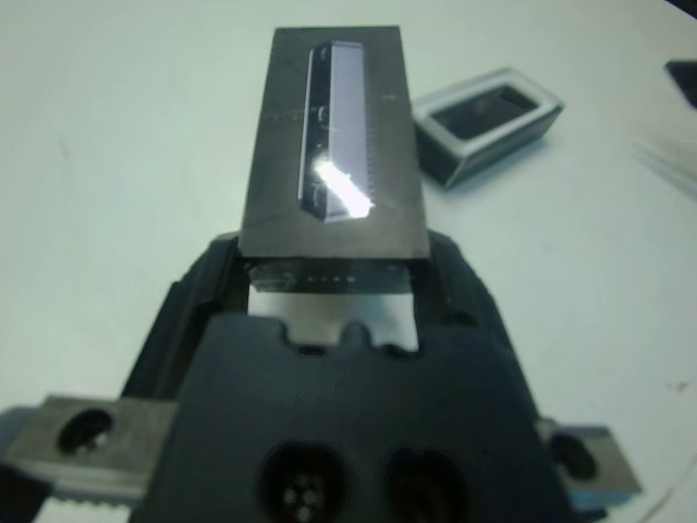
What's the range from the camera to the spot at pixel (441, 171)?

About 16.8 centimeters.

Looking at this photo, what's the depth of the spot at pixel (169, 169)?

About 15.6 centimeters.

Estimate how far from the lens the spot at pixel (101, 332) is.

About 11.6 centimeters.

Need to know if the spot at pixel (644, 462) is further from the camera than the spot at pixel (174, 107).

No.

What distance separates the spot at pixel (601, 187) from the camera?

About 19.3 centimeters.

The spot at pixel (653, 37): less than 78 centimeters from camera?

Yes.

